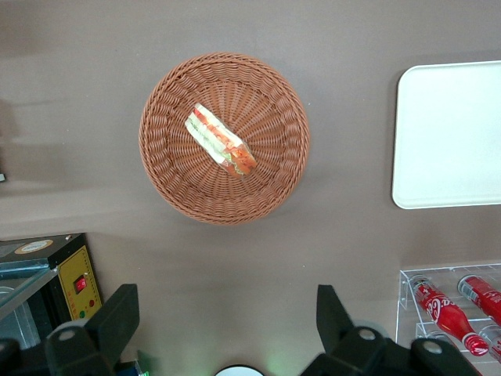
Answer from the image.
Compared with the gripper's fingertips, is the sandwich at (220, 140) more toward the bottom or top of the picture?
Top
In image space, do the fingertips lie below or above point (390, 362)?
Above
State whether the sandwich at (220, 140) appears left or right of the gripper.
Left
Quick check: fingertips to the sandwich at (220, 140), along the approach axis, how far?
0.321 meters
